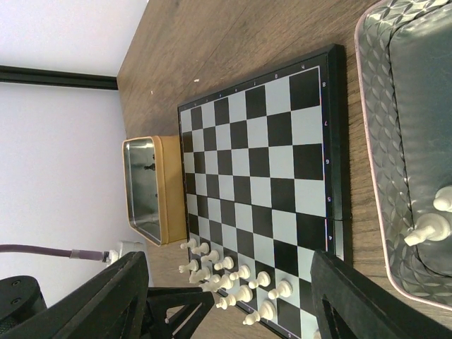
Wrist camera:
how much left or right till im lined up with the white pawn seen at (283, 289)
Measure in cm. 5.5 cm right
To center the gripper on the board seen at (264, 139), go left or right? Right
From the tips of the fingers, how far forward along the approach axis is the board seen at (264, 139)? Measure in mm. 201 mm
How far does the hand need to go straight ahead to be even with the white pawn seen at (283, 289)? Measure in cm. 12.4 cm
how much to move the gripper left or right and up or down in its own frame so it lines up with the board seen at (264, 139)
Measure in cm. 3.7 cm right, 2.1 cm down
